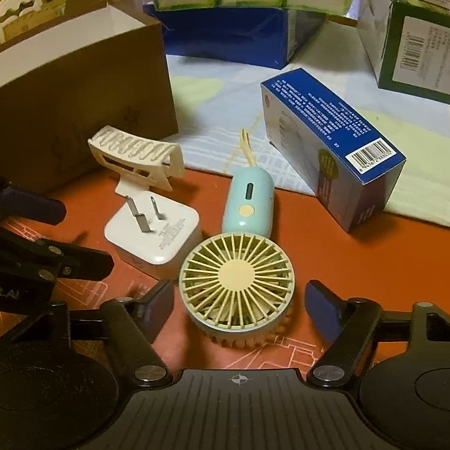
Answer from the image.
**Question:** Quick one: is the fan under 37 millimeters wide?
**Answer:** no

**Question:** Measure the straight-line distance from the small blue carton at <344, 159> to the fan at <236, 280>.
**Answer:** 96 millimeters

**Question:** Next: the dark blue box at <263, 36> or the small blue carton at <344, 159>, which is closer to the camera?
**Answer:** the small blue carton

